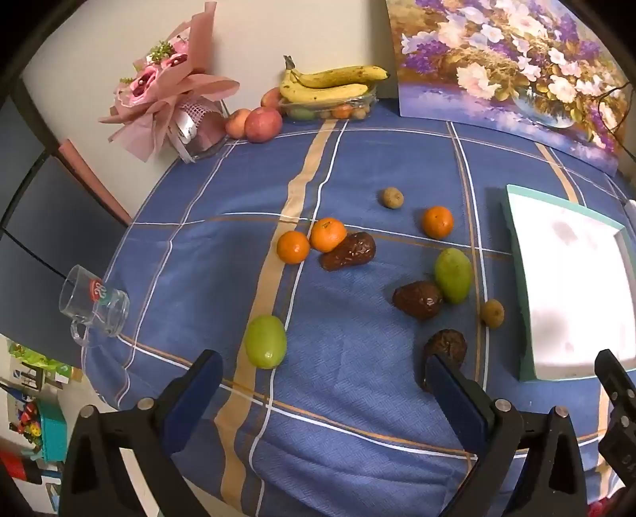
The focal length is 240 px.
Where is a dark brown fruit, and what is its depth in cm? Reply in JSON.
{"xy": [356, 250], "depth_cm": 23.4}
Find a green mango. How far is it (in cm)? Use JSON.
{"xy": [453, 268], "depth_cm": 19.7}
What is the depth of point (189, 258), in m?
0.32
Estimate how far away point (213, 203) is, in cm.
35.9
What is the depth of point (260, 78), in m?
0.41
